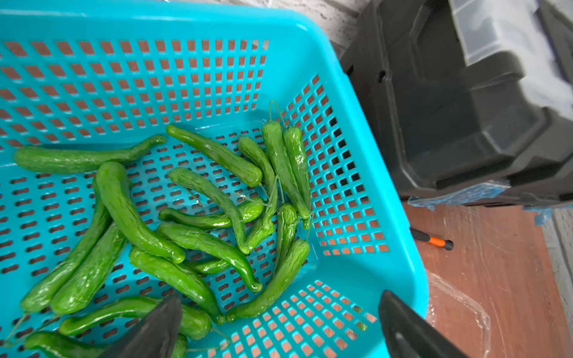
Operator: Which object lies further away from the lens, the surface at (503, 308) or the surface at (175, 213)?
Robot: the surface at (503, 308)
Operator: how far apart the surface at (175, 213) and the surface at (153, 214)
Robot: about 2.3 cm
Operator: Depth estimate for the surface at (353, 113), please.
Robot: about 17.3 cm
Operator: How far off is the surface at (503, 308) from the surface at (200, 305)?
Robot: about 48.3 cm
Operator: What's the depth to the surface at (153, 214)?
Robot: about 19.1 cm
Operator: In this picture, how far from the camera is the surface at (255, 64)?
Robot: about 19.2 cm
